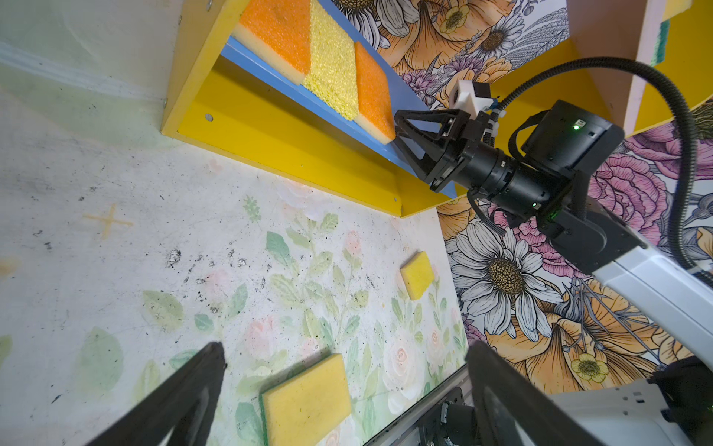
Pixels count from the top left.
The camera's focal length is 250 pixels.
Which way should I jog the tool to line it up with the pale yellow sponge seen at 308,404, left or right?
left
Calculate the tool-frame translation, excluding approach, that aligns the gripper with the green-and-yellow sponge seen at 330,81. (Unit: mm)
14 left and 87 up
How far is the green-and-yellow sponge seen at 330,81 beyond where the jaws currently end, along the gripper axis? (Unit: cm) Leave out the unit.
23.4
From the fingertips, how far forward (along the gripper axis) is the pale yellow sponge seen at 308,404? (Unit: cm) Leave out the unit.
10.7
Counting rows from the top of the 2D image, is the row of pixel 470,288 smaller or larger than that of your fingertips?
smaller
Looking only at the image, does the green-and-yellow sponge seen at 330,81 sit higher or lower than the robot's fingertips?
higher
